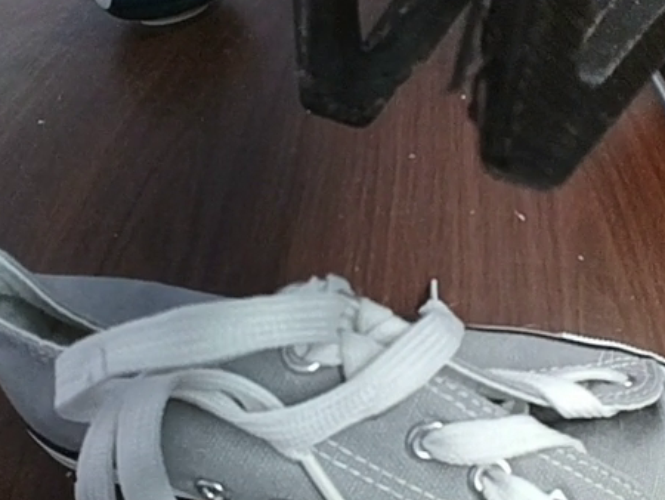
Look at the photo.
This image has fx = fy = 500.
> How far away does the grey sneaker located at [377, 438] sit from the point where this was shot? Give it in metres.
Approximately 0.095 metres
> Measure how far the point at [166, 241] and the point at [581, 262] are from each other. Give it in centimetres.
Approximately 17.5 centimetres
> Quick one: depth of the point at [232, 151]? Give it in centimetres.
Approximately 23.3 centimetres
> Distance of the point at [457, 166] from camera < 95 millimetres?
No
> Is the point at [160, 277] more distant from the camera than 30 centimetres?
No
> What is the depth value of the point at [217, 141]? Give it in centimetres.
Approximately 23.8 centimetres
